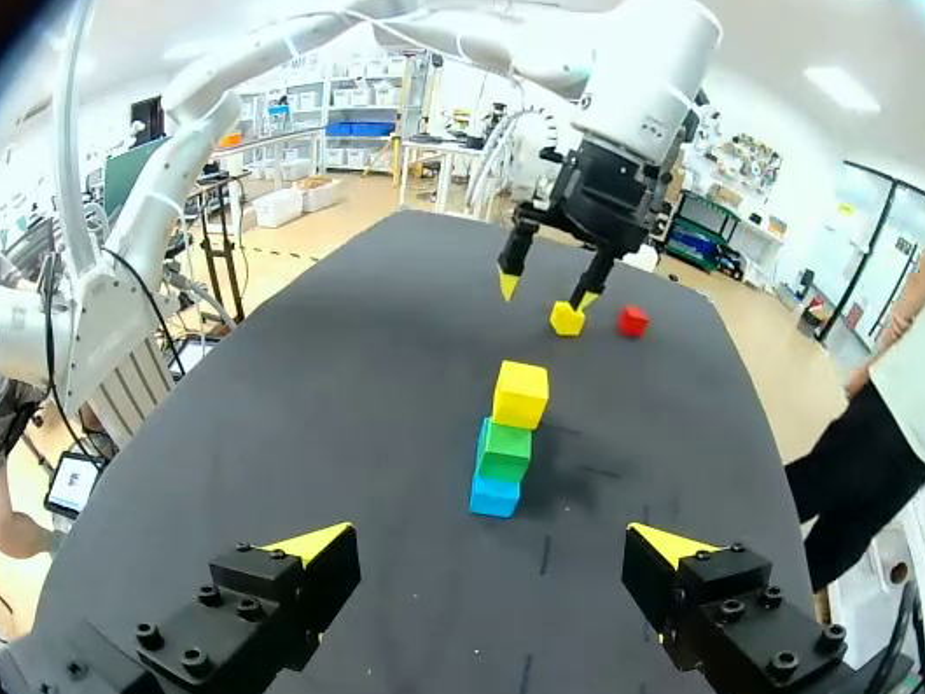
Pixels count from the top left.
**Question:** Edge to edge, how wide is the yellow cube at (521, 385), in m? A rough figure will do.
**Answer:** 0.03 metres

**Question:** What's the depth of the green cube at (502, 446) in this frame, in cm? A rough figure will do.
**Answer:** 23 centimetres

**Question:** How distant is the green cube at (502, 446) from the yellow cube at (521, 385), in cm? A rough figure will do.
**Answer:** 4 centimetres

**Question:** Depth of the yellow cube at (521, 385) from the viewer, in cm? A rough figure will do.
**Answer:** 23 centimetres

